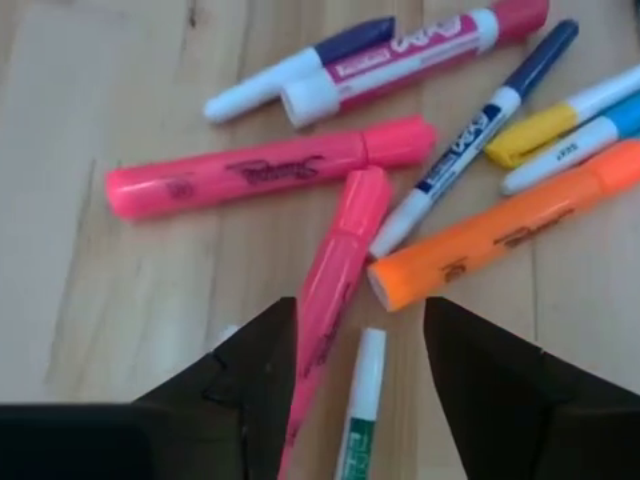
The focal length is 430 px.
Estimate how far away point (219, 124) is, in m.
0.18
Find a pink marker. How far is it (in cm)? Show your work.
Location: (390, 66)
Endpoints: (409, 35), (425, 74)
Size in the image = √((425 − 409)² + (74 − 35)²) = 42 px
Actual size ≈ 1.6 cm
Depth = focal length × actual size ÷ size in the image = 430 × 1.6 ÷ 42 = 16.4 cm
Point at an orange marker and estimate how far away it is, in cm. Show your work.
Location: (407, 275)
Endpoints: (505, 201), (523, 240)
Size in the image = √((523 − 505)² + (240 − 201)²) = 43 px
Actual size ≈ 1.5 cm
Depth = focal length × actual size ÷ size in the image = 430 × 1.5 ÷ 43 = 15.0 cm
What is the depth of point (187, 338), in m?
0.15
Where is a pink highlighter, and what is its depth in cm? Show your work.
Location: (158, 188)
Endpoints: (108, 197), (434, 139)
Size in the image = √((434 − 108)² + (197 − 139)²) = 331 px
Actual size ≈ 12.3 cm
Depth = focal length × actual size ÷ size in the image = 430 × 12.3 ÷ 331 = 16.0 cm
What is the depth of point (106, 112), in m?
0.18
